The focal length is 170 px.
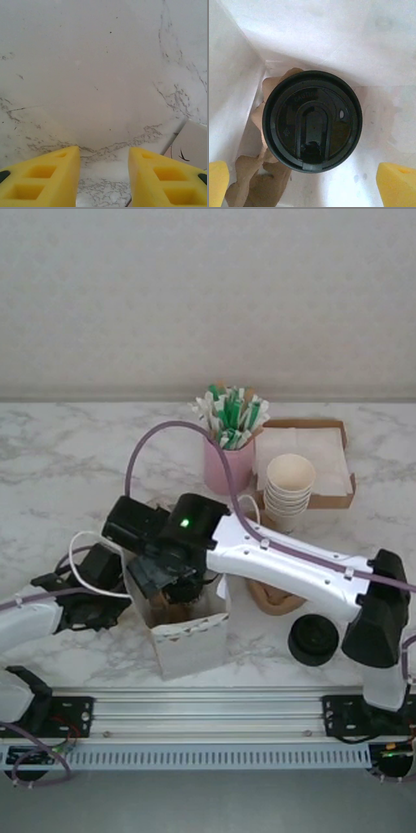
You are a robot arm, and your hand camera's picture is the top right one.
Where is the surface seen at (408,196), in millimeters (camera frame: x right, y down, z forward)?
(38, 37, 70)

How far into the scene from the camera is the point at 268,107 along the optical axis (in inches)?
5.18

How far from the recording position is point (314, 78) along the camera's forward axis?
0.433 feet

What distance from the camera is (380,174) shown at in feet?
0.303

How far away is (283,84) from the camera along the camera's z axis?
13.0cm

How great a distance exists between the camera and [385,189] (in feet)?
0.286

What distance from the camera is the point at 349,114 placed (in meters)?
0.136

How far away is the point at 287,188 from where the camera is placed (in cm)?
27.4

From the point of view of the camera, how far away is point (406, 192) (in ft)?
0.233

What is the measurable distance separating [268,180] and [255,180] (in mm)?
20

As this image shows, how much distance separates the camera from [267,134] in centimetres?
13.3

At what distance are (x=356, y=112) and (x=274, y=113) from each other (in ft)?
0.215

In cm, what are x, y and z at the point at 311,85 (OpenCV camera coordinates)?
(-0.1, -1.4, 13.0)

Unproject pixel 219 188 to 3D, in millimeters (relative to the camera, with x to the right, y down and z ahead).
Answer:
(-47, 43, 82)
